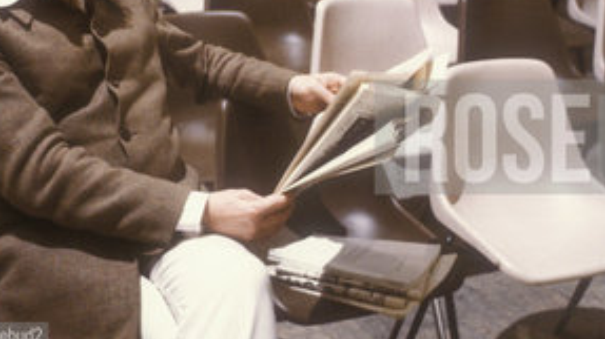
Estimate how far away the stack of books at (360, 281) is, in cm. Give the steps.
Opposite edges: (266, 262), (446, 278)
Real size ≈ 35.2 cm
Size in pixels = sqrt((446 - 266)^2 + (278 - 262)^2) = 181 px
Focal length ≈ 1020 px
Depth = focal length * real size / size in pixels = 1020 * 35.2 / 181 = 198.4 cm
